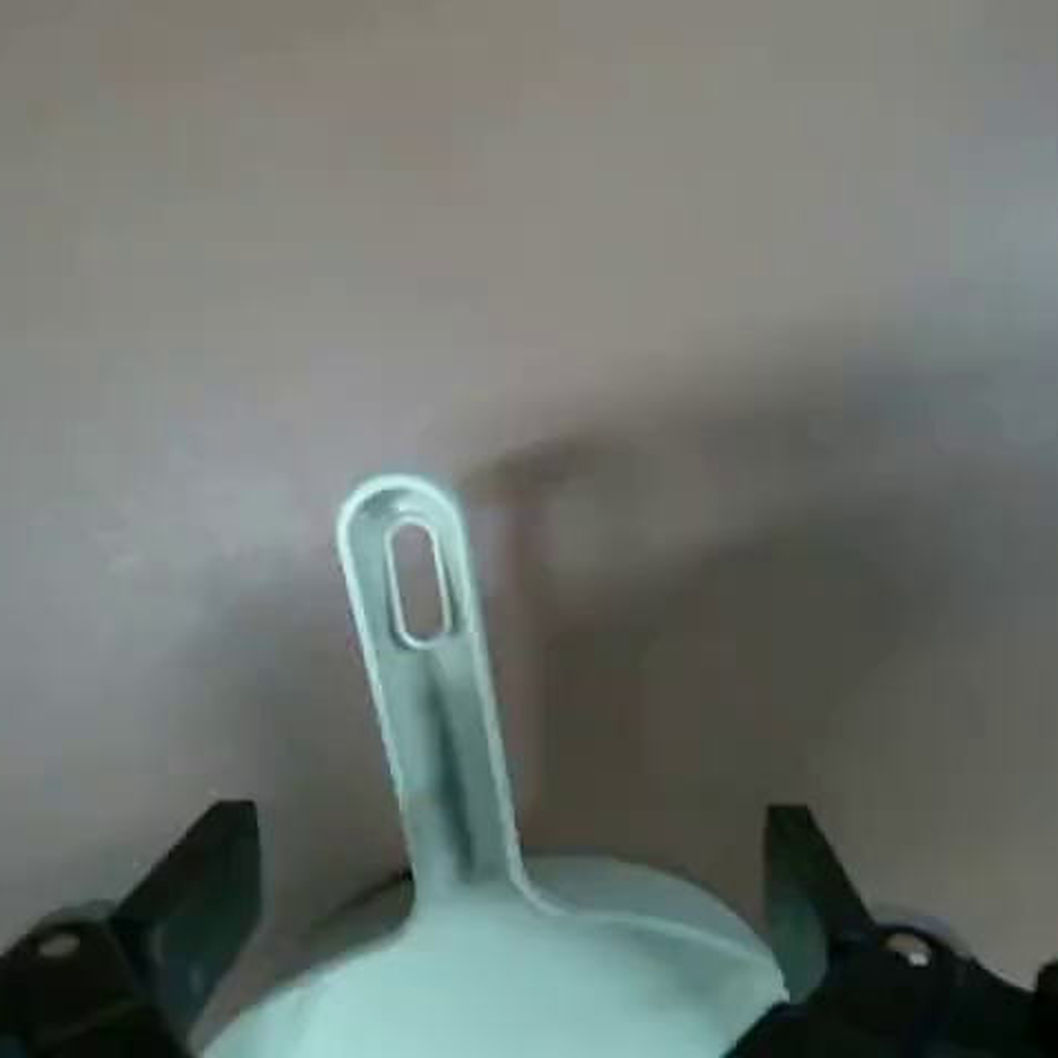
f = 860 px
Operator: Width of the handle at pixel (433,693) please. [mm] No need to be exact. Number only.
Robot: 30
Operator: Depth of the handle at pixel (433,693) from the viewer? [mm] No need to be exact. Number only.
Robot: 227
